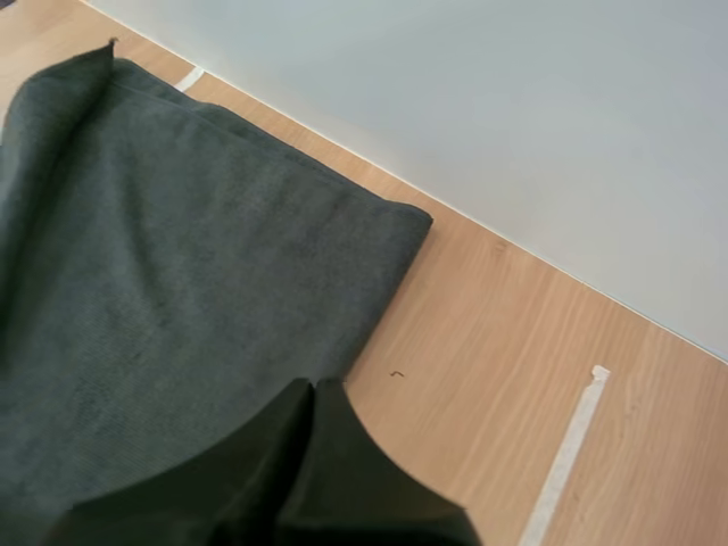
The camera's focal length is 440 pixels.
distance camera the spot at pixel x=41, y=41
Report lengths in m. 0.434 meters
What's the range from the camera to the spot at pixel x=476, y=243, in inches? 14.4 inches
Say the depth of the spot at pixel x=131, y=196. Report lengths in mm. 359 millimeters
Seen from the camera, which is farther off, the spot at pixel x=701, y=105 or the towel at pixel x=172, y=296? The towel at pixel x=172, y=296
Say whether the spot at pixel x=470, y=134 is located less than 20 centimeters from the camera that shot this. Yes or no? No
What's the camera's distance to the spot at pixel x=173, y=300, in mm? 326 millimeters
